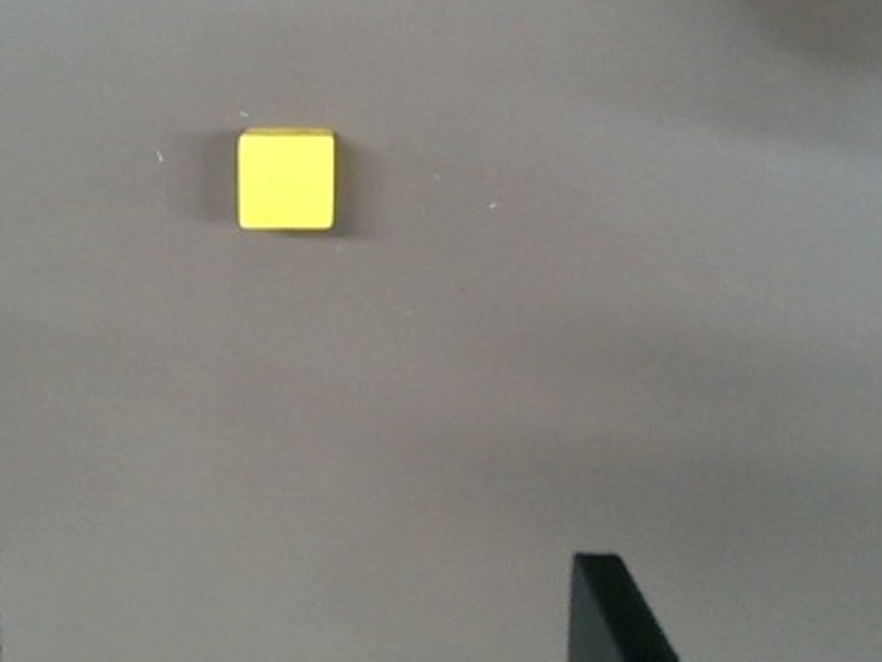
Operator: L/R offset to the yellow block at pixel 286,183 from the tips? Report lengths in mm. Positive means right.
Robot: -23
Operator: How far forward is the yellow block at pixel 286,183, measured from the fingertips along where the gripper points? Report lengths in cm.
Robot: 35.8
